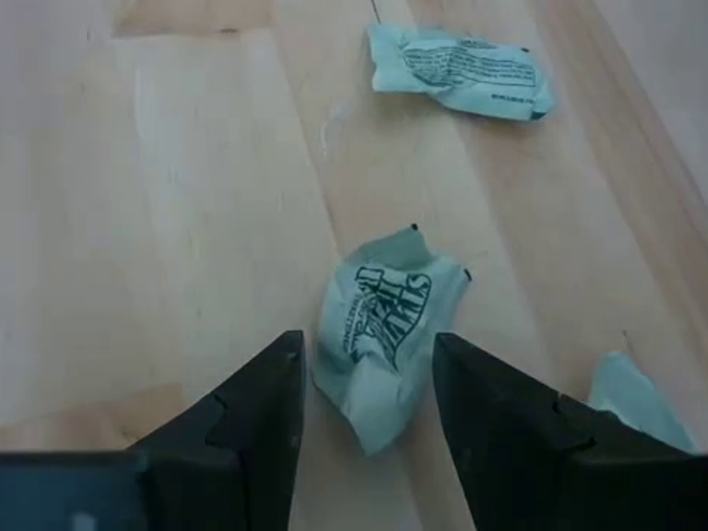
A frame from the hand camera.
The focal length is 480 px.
the point at (637, 99) depth (meters)	0.166
the point at (531, 292) camera depth (meters)	0.131
farther target (the point at (499, 56), the point at (421, 493))	point at (499, 56)
the point at (452, 348) depth (meters)	0.097
the point at (219, 360) z distance from camera (meters)	0.105
estimated 3D distance, the point at (452, 348) to the point at (499, 56) (meters)	0.095
sensor-to-point at (189, 337) distance (meters)	0.104
